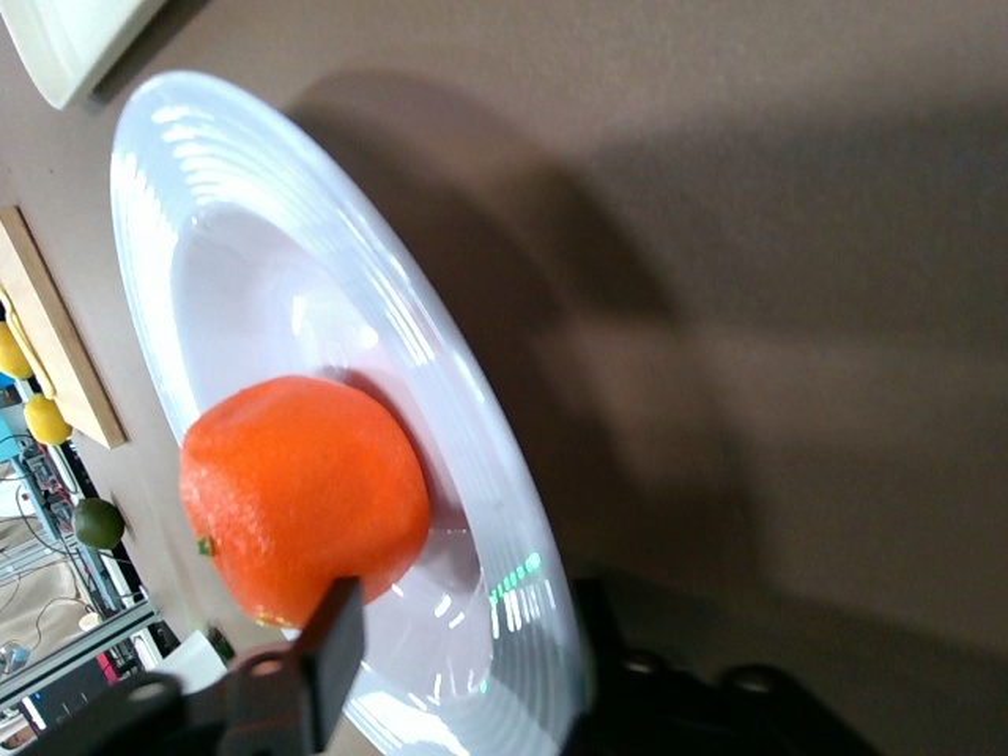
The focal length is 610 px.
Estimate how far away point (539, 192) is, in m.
0.118
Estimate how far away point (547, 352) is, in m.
0.133
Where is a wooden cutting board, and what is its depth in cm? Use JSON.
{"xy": [25, 279], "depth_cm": 56.7}
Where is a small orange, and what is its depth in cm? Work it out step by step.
Location: (306, 492)
Edges: (198, 538), (413, 452)
Apparent span = sqrt((413 - 198)**2 + (538 - 452)**2) = 232 px
Actual span ~ 5.8 cm
Distance from the camera = focal length * actual span / apparent span = 610 * 5.8 / 232 = 15.2 cm
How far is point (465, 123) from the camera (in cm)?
12.5
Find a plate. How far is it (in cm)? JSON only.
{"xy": [263, 268], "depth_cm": 18.3}
